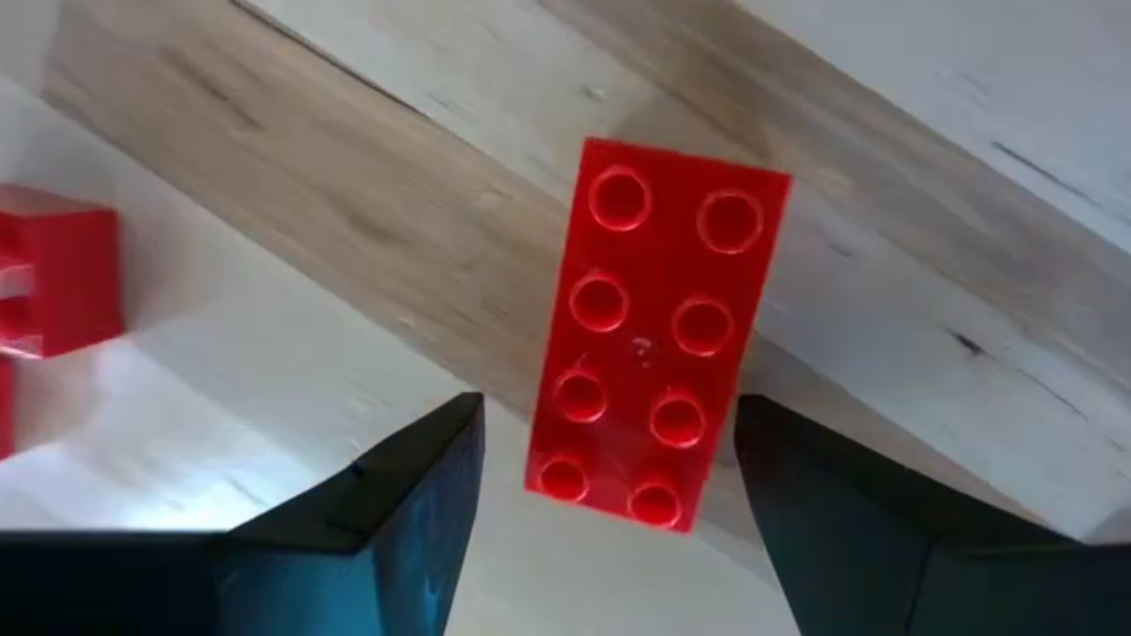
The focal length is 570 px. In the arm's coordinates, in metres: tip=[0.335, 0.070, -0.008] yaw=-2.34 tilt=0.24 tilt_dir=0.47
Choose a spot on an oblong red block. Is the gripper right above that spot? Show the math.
Oblong red block: at (658, 336)
Where the gripper would land: (622, 423)
Error right in the picture ≈ 0.007 m
Error up in the picture ≈ 0.021 m
Picture right, in the arm's axes = (cos(yaw), sin(yaw)) = (cos(-2.34), sin(-2.34)) = (-0.696, -0.718)
Picture up, in the arm's axes = (-sin(yaw), cos(yaw)) = (0.718, -0.696)
Move = error right × picture right + error up × picture up = 0.007 × (-0.696, -0.718) + 0.021 × (0.718, -0.696) = (0.010, -0.020) m
New position = tip + move = (0.335, 0.070) + (0.010, -0.020) = (0.345, 0.050) m
Distance to move = √(0.010² + (-0.020)²) = 0.022 m
Lined up (within 0.02 m)? 0.022 ≥ 0.02, so no
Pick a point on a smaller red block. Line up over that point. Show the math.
Smaller red block: at (57, 280)
Where the gripper would land: (622, 423)
Error right in the picture ≈ -0.123 m
Error up in the picture ≈ 0.024 m
Picture right, in the arm's axes = (cos(yaw), sin(yaw)) = (cos(-2.34), sin(-2.34)) = (-0.696, -0.718)
Picture up, in the arm's axes = (-sin(yaw), cos(yaw)) = (0.718, -0.696)
Move = error right × picture right + error up × picture up = -0.123 × (-0.696, -0.718) + 0.024 × (0.718, -0.696) = (0.103, 0.072) m
New position = tip + move = (0.335, 0.070) + (0.103, 0.072) = (0.438, 0.142) m
Distance to move = √(0.103² + 0.072²) = 0.126 m
Lined up already (within 0.02 m)? 0.126 ≥ 0.02, so no
